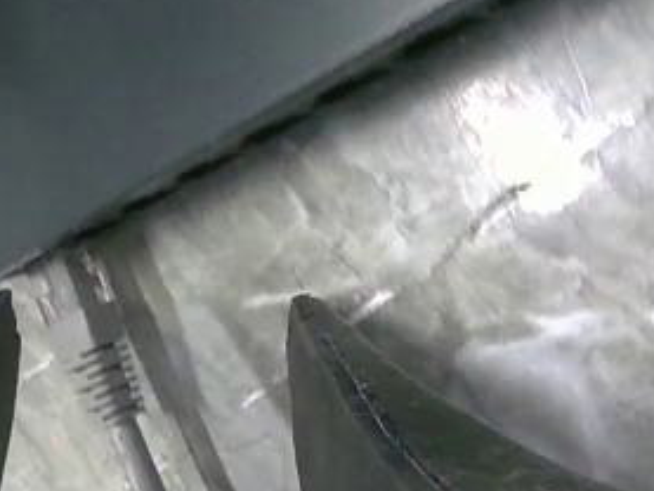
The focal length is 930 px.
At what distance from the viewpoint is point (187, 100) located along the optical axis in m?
0.132

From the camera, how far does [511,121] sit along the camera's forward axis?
134 millimetres

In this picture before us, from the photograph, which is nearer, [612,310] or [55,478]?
[612,310]

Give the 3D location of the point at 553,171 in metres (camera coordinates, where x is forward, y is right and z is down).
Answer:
(0.132, 0.030, -0.010)

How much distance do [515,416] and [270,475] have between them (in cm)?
4.9

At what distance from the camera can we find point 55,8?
14.4 cm

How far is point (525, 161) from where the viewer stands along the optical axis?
0.438 ft

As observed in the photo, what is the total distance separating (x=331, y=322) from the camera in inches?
5.18

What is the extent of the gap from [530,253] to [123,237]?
81 mm

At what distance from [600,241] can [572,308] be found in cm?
1.0

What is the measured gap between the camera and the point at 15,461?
0.210 metres

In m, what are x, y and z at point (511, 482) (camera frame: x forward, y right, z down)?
(0.080, 0.015, 0.019)

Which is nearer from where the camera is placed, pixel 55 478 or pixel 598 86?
pixel 598 86

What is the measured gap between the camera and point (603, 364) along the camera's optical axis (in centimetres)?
13.2

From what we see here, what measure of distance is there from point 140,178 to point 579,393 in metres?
0.070

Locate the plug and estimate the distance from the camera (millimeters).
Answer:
(95, 357), 166 millimeters

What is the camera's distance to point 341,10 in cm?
11.6

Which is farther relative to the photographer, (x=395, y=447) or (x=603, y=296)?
(x=603, y=296)
